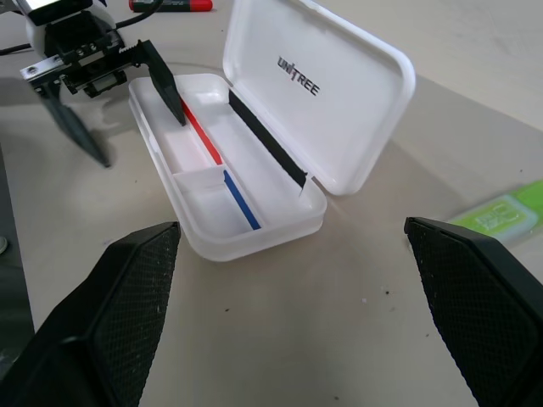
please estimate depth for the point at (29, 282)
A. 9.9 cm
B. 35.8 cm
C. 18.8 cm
C. 18.8 cm

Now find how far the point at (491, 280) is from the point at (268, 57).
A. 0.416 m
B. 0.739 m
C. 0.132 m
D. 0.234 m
D. 0.234 m

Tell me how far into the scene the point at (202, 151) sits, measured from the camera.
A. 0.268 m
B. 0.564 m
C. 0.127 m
A. 0.268 m

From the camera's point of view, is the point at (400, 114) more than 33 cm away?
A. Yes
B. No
B. No

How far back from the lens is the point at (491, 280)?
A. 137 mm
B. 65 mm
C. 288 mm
B. 65 mm

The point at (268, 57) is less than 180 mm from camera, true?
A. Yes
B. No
B. No

